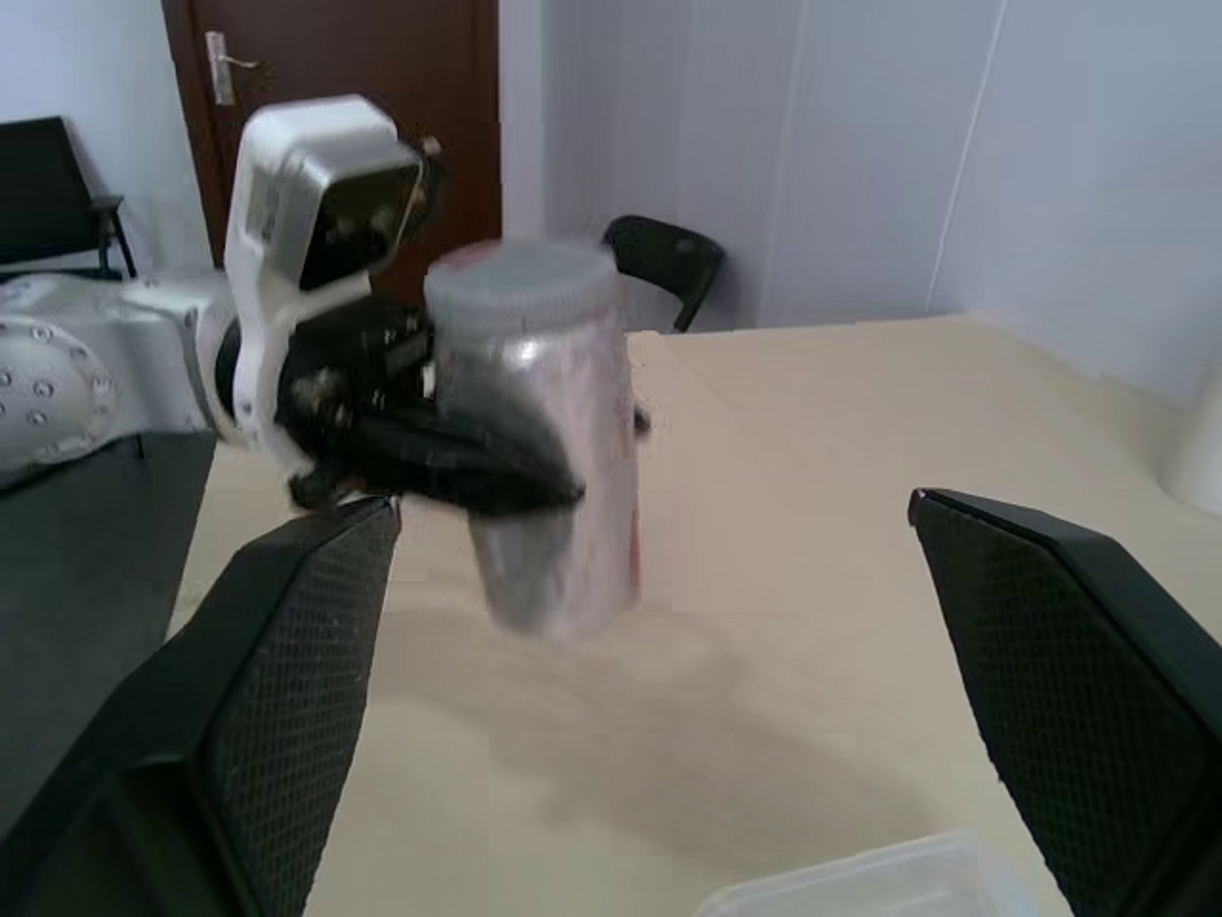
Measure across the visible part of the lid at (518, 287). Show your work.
Actual span ≈ 4.9 cm
Edge pixels: (424, 287), (615, 287)
Apparent span = 615 - 424 = 191 px
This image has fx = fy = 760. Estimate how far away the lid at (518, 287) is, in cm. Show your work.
Distance from the camera = focal length × actual span / apparent span = 760 × 4.9 / 191 = 19.5 cm
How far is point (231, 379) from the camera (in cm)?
25.4
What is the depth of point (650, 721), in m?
0.331
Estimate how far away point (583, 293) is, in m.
0.193
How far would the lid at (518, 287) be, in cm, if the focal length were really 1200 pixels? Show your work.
Distance from the camera = focal length × actual span / apparent span = 1200 × 4.9 / 191 = 30.8 cm
